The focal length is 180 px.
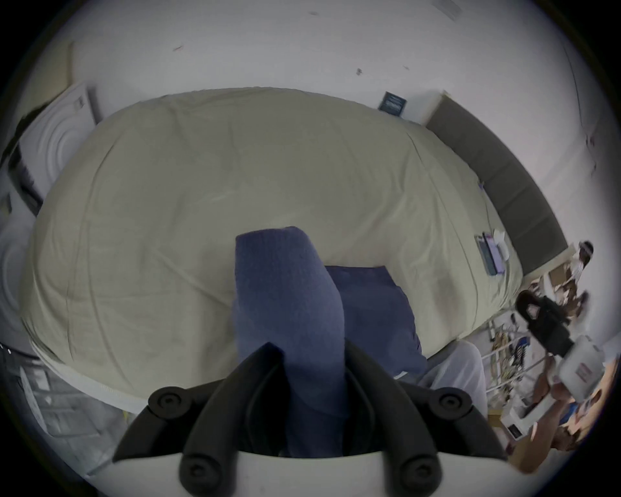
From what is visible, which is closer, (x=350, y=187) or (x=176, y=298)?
(x=176, y=298)

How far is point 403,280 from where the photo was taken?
0.30 meters

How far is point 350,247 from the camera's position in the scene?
0.30m

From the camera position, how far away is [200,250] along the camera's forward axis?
0.24 meters

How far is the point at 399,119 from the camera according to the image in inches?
31.86

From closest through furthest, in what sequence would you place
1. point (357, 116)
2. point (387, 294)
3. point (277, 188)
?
point (387, 294) → point (277, 188) → point (357, 116)

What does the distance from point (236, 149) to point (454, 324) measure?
612mm

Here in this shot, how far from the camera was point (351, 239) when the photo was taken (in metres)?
0.31

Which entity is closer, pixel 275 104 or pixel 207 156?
pixel 207 156

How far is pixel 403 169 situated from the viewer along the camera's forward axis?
0.48 metres

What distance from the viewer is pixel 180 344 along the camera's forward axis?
0.18 m

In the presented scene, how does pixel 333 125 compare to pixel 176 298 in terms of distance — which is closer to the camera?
pixel 176 298

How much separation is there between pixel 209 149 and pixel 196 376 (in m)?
0.44

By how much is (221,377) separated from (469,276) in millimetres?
550

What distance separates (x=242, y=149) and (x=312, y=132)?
0.22 metres

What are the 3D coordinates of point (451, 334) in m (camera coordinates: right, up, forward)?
(0.284, -0.172, 0.273)

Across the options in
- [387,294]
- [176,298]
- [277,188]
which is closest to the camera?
[176,298]

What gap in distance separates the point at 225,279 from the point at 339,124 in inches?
24.14

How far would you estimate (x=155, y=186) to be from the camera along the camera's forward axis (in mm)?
275

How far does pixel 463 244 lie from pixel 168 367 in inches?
26.88

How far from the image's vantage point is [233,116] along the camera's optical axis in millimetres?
451

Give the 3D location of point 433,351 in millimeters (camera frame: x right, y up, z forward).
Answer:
(226, -189, 256)

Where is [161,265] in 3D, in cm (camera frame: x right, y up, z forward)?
(-22.5, -2.5, 21.8)
